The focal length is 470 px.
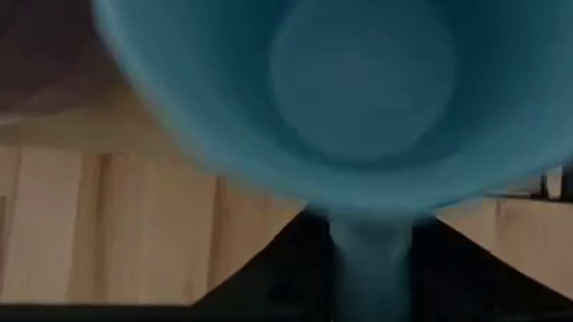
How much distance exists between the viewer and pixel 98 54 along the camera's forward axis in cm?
13.0

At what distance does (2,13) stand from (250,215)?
0.23 m

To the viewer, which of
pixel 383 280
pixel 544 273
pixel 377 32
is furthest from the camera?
pixel 544 273

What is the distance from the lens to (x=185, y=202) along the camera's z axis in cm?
31.7

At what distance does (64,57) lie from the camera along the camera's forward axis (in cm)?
11.7

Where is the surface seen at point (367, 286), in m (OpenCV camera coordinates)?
(0.014, 0.022, 0.083)

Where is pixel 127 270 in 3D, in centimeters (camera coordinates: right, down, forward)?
(-10.3, 7.1, 31.8)

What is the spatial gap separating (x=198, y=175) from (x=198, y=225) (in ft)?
0.11

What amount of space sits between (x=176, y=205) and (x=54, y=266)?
90 mm

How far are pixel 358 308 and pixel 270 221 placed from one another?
22.9cm

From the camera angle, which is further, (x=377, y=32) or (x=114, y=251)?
(x=114, y=251)

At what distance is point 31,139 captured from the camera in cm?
17.7

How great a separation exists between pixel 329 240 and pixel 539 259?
270mm

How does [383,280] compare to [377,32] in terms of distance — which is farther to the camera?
[377,32]

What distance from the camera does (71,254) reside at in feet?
1.06

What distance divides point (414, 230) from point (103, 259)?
28.1 cm

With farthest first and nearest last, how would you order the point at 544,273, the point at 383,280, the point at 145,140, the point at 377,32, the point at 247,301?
the point at 544,273 > the point at 145,140 > the point at 377,32 > the point at 383,280 > the point at 247,301

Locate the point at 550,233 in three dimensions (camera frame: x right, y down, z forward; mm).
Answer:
(174, 48, 296)

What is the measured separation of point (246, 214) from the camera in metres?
0.31

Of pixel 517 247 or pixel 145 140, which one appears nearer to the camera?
pixel 145 140

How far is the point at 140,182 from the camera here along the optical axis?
1.051 ft

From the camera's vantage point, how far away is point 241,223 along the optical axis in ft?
1.03

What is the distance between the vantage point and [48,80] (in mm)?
120
